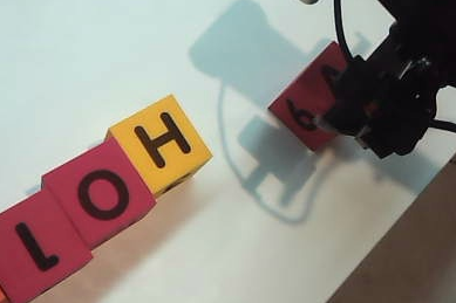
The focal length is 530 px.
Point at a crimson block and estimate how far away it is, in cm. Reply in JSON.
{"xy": [29, 245], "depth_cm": 30.0}
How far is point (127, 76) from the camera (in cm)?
39.9
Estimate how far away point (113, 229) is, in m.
0.315
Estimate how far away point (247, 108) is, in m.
0.421
